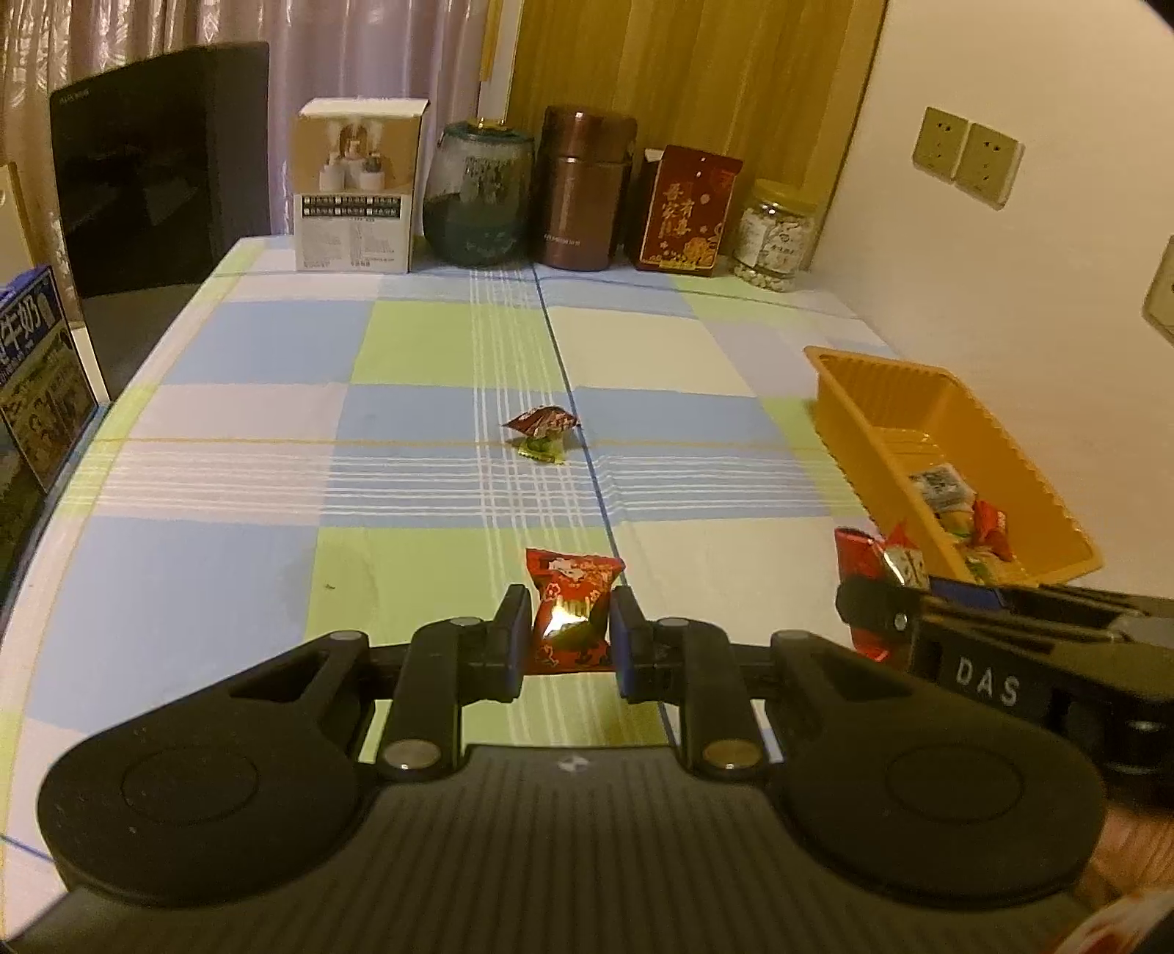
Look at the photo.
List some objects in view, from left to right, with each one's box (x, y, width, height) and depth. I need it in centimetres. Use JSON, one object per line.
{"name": "white cardboard box", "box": [291, 98, 138, 175], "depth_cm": 46.6}
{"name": "glass jar", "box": [423, 122, 110, 145], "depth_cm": 54.9}
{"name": "brown metal canister", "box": [531, 106, 106, 165], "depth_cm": 55.0}
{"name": "clear jar", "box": [732, 179, 85, 113], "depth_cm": 64.5}
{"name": "yellow plastic basket", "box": [806, 346, 297, 239], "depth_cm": 47.8}
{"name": "wall power socket", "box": [912, 107, 58, 73], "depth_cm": 47.9}
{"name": "wall power socket", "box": [955, 123, 69, 85], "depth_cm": 42.4}

